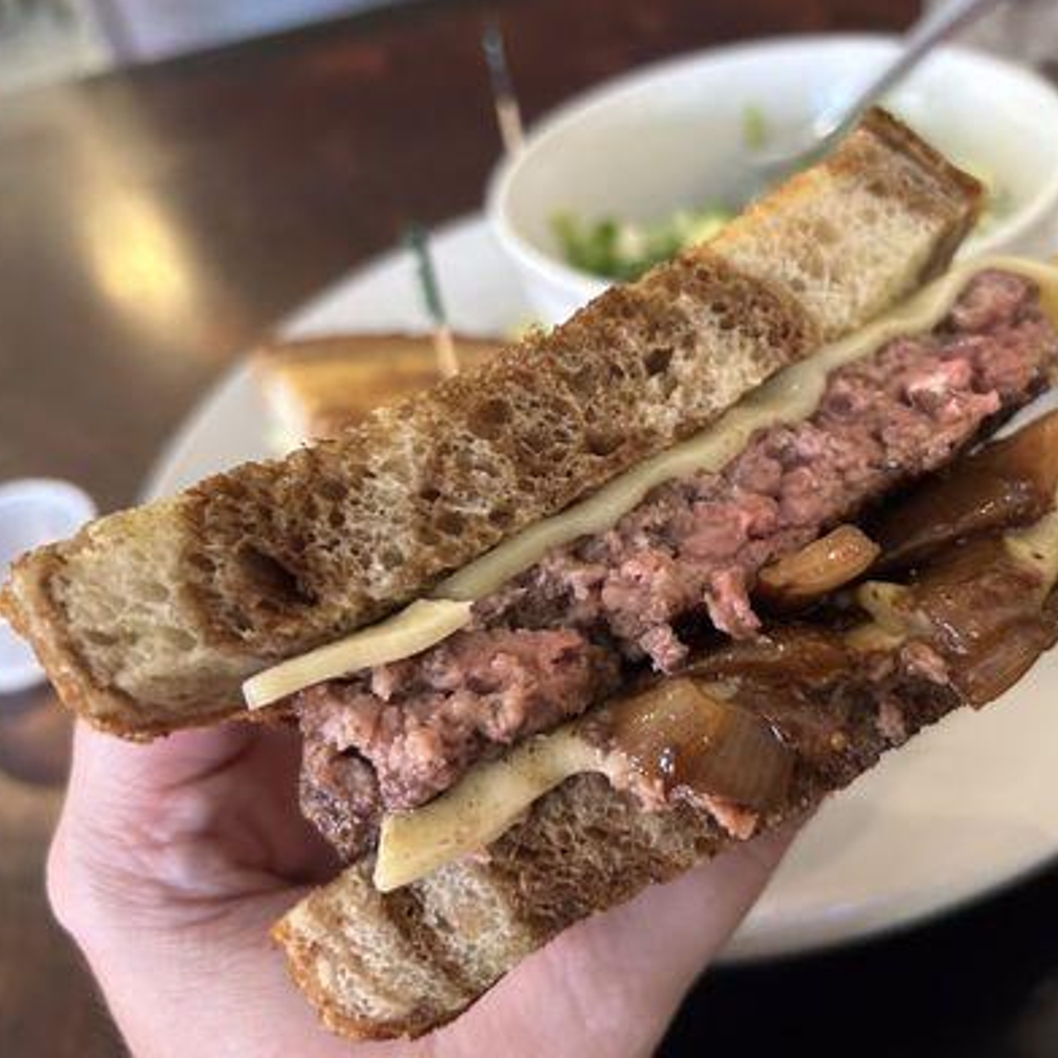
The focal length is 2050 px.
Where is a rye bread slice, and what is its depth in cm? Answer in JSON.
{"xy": [646, 848], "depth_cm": 23.7}
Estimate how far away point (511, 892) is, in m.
0.24
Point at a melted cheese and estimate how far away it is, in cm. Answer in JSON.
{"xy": [673, 460], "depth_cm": 24.3}
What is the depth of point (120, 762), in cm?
27.2
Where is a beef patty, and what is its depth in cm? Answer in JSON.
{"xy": [667, 568], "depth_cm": 23.5}
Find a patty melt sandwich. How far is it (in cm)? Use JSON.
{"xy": [649, 568], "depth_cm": 23.4}
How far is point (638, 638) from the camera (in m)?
0.23
